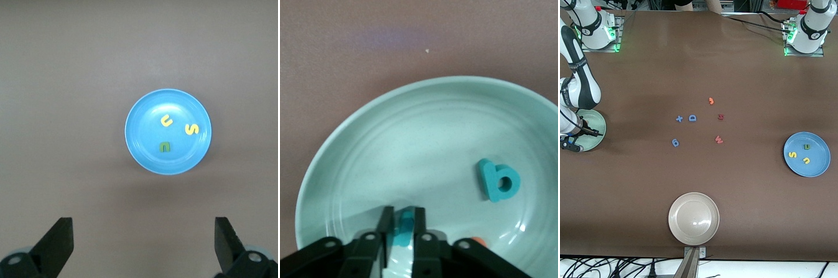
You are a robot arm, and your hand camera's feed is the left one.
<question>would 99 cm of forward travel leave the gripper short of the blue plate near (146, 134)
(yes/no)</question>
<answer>No</answer>
